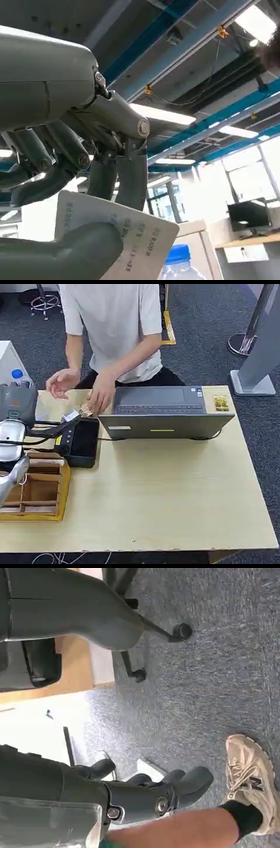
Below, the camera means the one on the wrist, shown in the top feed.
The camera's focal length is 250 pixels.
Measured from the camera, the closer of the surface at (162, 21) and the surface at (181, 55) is the surface at (162, 21).
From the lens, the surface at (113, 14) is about 223 cm away.
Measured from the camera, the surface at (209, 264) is 35 cm away.
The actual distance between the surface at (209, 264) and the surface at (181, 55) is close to 234 cm.
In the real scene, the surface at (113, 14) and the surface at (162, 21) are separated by 46 cm, point to point.
